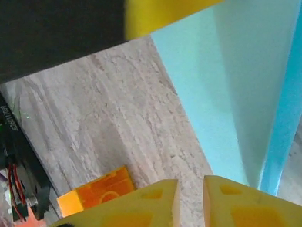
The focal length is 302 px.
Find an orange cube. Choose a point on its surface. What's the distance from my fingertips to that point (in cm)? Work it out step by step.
Where the fingertips would meet: at (192, 191), depth ~ 9.3 cm
Orange cube: at (99, 193), depth ~ 16.3 cm
Forward = object depth - fingertip depth = 16.3 - 9.3 = 7.0 cm
Right of the fingertips ~ -5.0 cm
Down from the fingertips ~ 2.7 cm
Straight-line distance = sqrt(forward**2 + right**2 + down**2) = sqrt(7.0**2 + (-5.0)**2 + 2.7**2) = 9.0 cm
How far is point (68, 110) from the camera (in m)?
0.222
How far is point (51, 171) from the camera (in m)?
0.284
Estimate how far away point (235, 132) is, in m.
0.111
